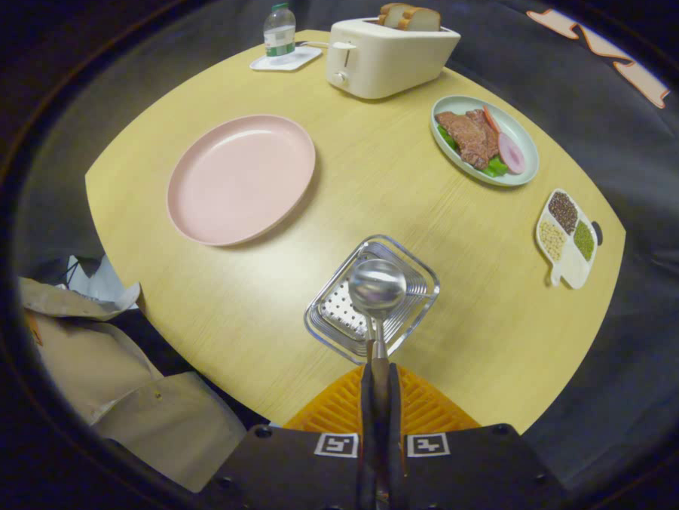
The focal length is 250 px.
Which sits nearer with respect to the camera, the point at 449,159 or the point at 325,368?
the point at 325,368

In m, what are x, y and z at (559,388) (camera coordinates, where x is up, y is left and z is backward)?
(-0.274, -0.379, -0.239)

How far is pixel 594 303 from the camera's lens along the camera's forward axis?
10.23 inches

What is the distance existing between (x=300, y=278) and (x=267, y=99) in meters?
0.365

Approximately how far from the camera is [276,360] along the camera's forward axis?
27.8 centimetres

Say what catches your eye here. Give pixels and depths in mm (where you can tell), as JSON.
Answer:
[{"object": "pink plate", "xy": [240, 179], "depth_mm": 311}, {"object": "desk", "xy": [380, 200], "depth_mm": 308}, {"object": "shiny wire cutlery holder", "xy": [417, 309]}, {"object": "polished metal spoon", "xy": [377, 289], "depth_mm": 178}]

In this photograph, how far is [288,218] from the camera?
30.8 cm

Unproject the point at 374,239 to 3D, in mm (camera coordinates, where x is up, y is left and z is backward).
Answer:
(22, -43, -299)

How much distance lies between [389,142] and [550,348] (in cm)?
45.1

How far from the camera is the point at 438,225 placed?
300 millimetres

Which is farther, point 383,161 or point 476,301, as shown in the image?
point 383,161

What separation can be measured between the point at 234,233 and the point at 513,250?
380 millimetres

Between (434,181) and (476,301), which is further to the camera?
(434,181)

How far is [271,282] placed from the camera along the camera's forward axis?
0.294m

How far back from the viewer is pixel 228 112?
1.121 ft

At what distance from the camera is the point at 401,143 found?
0.322 metres

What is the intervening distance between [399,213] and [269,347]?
0.834 feet

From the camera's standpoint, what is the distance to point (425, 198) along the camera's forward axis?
1.008ft
